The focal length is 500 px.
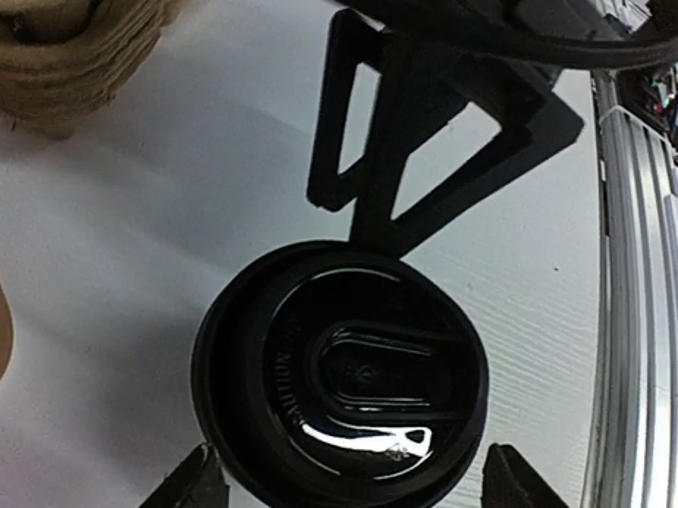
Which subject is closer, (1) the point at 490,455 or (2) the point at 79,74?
(1) the point at 490,455

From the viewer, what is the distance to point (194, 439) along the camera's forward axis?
0.201 meters

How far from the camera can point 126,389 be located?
199 millimetres

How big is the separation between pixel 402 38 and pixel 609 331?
11.35 inches

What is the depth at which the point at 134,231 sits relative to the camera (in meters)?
0.229

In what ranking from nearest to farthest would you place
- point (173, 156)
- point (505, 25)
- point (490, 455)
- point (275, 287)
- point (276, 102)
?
point (490, 455), point (505, 25), point (275, 287), point (173, 156), point (276, 102)

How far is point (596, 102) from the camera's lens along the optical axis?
0.452 metres

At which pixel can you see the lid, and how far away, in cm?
(341, 382), 13.4 cm

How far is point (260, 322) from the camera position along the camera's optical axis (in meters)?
0.131

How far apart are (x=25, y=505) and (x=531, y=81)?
242 millimetres

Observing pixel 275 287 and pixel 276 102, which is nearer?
pixel 275 287

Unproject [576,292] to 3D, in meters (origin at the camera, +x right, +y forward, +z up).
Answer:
(0.164, 0.320, -0.029)

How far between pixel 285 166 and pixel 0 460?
20.9 centimetres

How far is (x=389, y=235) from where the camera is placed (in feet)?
0.499

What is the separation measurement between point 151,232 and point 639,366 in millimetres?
322

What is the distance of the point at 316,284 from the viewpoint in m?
0.142

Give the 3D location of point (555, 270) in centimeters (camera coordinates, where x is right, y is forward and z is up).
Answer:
(14.8, 32.1, -1.3)

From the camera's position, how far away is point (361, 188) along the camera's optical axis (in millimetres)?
145
